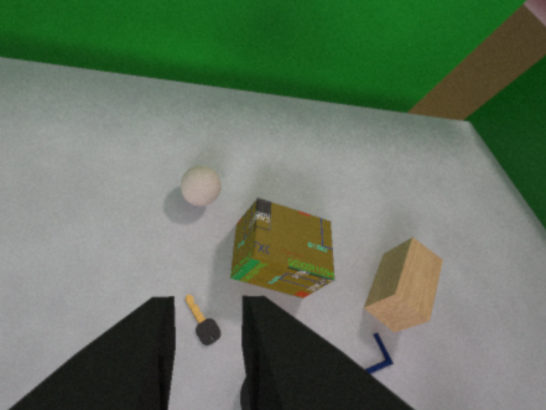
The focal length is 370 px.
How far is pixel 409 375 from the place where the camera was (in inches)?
16.12

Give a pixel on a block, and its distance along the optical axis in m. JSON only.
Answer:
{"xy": [405, 286], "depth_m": 0.403}

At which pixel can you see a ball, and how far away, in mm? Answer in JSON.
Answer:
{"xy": [201, 185], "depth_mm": 358}

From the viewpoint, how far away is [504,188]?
0.697 meters

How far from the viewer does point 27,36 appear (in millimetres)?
471

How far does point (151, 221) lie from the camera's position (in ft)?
1.163

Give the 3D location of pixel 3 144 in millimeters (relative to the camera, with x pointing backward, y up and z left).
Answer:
(-317, 60, 267)

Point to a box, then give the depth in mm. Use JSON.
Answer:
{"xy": [282, 249], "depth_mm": 342}

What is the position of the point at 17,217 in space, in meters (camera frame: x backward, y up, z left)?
(-0.293, -0.011, 0.229)

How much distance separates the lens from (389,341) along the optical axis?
0.420 m

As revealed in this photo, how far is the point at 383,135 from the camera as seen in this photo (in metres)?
0.622

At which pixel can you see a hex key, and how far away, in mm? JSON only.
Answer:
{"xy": [385, 354], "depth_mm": 403}

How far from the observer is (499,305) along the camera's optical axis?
53.1 cm

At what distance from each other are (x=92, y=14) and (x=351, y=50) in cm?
44.8

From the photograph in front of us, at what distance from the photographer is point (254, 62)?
64.7cm
